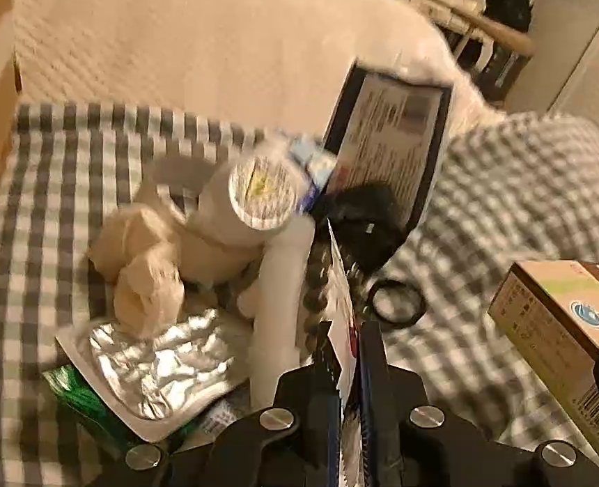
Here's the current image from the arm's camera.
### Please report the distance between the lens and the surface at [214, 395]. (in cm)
It's 16.9 cm away.

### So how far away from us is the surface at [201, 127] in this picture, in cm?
About 30.2 cm from the camera.

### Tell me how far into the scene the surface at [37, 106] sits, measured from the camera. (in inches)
Approximately 9.9 in.

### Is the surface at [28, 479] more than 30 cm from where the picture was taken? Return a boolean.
False

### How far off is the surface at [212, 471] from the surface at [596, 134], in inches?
approx 19.6 in

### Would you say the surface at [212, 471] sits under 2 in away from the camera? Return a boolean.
False

